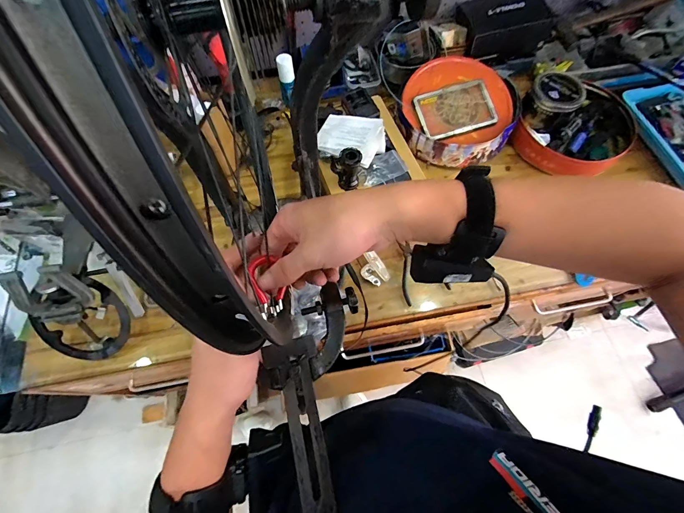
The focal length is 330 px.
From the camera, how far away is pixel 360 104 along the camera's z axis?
816 millimetres

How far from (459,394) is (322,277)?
26.7cm

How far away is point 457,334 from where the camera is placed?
3.480ft

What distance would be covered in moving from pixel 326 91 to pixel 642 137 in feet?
2.760

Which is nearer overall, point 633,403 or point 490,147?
point 490,147

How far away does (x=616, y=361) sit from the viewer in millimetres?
1475

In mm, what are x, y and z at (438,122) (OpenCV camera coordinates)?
(244, -337, 833)

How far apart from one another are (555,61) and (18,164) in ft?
4.287

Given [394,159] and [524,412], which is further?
[524,412]

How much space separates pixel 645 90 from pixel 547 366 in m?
1.107

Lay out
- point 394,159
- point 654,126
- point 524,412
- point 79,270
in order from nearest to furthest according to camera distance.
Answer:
point 79,270 < point 394,159 < point 654,126 < point 524,412

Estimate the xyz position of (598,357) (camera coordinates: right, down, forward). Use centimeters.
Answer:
(115.4, 45.5, 148.7)

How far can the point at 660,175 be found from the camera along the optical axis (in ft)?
2.846

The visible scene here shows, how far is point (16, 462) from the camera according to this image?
1.240 meters

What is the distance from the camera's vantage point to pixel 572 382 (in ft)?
4.795

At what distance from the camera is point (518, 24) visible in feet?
2.871

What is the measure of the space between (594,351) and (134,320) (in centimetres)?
178.3

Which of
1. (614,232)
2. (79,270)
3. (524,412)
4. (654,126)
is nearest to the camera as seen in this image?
(614,232)

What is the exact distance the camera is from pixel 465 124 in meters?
0.822

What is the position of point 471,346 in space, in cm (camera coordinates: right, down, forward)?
(42.4, 29.5, 108.5)

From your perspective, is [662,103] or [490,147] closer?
[490,147]

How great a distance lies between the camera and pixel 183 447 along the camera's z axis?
25.0 cm

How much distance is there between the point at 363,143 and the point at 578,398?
149.3cm
